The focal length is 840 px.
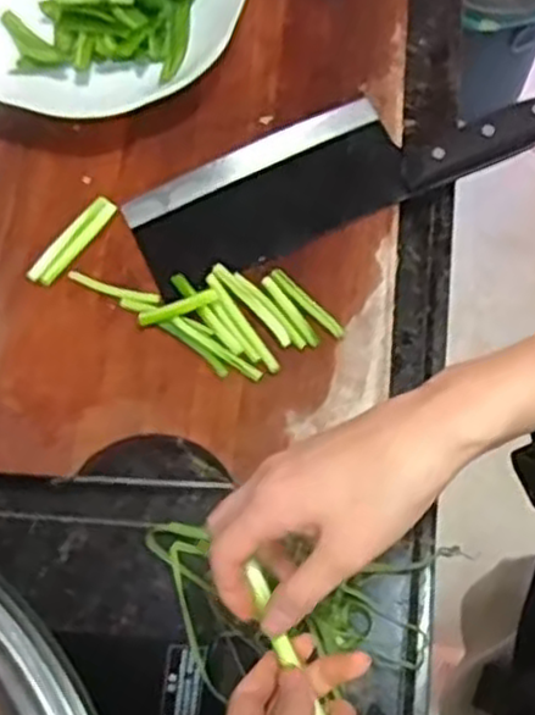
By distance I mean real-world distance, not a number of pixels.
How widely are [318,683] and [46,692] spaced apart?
12.6 centimetres

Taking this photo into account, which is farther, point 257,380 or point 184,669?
point 257,380

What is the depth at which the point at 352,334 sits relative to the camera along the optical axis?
537 mm

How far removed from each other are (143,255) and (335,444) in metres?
0.26

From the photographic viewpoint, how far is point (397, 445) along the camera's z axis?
0.34m

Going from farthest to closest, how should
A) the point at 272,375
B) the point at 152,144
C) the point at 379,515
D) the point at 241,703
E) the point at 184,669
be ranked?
the point at 152,144
the point at 272,375
the point at 184,669
the point at 241,703
the point at 379,515

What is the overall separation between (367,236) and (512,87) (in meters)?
1.02

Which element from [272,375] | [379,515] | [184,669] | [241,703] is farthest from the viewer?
[272,375]

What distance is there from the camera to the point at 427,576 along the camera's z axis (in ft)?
1.62

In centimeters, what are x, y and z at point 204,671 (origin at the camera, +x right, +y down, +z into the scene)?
(-3.8, 18.2, 47.5)

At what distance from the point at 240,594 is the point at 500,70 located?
49.93 inches

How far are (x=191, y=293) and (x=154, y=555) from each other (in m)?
0.17

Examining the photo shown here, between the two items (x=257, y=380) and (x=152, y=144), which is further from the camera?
(x=152, y=144)

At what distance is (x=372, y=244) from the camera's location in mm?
563

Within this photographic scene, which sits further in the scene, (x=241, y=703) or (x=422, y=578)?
(x=422, y=578)

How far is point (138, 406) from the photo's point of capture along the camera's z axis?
1.736 feet

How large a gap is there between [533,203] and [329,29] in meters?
0.91

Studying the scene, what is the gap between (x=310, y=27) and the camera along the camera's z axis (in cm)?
62.7

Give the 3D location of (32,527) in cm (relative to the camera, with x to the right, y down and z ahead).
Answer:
(-14.6, 10.7, 53.0)

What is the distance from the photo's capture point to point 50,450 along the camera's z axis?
1.719 ft

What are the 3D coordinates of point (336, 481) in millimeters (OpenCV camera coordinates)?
(29, 51, 344)

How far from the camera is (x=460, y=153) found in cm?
56.4

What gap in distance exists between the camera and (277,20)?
630 millimetres
